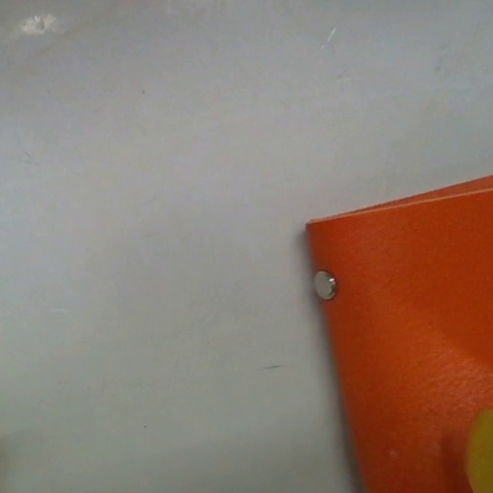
### Distance the end effector must still advance to draw even with the small metal stud in cm?
2.7 centimeters

### How far must I push the gripper forward so the fingertips line up with the card holder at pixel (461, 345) in cm?
1.9 centimeters

### State the lateral offset of the small metal stud with respect to the gripper tips. Use cm.
Right: 2.3 centimeters

